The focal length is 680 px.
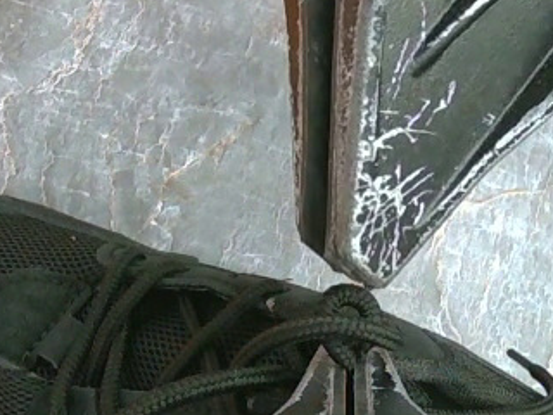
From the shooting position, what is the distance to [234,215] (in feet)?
0.94

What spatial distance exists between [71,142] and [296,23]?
18.8 cm

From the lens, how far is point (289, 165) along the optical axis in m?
0.30

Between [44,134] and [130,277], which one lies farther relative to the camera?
[44,134]

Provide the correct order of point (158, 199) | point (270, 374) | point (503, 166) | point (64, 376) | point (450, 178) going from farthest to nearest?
point (503, 166), point (158, 199), point (64, 376), point (270, 374), point (450, 178)

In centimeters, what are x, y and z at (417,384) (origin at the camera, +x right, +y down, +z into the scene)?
(3.3, 4.1, 15.4)

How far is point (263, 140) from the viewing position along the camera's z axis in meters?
0.30

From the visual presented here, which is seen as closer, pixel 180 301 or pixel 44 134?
pixel 180 301

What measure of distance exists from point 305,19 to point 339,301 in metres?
0.07

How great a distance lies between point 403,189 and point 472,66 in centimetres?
2.2

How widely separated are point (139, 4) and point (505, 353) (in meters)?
0.23

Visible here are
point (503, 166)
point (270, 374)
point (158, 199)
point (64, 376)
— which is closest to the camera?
point (270, 374)

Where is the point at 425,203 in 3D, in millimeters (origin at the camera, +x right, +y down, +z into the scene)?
(24, -1, 108)

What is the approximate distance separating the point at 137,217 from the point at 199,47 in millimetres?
90

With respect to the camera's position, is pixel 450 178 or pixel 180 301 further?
pixel 180 301

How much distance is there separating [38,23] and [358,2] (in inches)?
9.74

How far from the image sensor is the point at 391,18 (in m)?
0.10

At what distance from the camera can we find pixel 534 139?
33.1 cm

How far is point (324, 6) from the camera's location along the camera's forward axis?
0.12m

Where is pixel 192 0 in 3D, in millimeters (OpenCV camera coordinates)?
(-38, -96, 334)

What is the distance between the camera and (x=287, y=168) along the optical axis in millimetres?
300

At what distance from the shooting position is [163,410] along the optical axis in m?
0.15

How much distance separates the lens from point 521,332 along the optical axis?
281 mm
